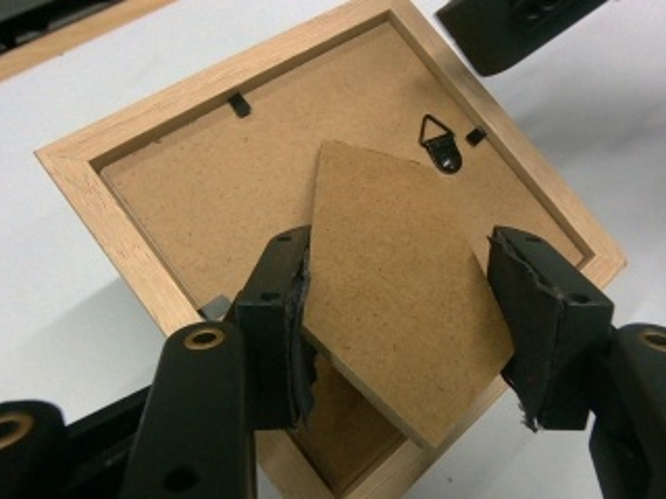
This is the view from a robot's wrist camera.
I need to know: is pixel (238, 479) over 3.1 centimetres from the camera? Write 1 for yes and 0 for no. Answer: 1
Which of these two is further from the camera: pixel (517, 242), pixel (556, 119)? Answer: Pixel (556, 119)
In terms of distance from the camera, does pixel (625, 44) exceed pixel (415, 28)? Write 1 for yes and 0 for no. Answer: 1
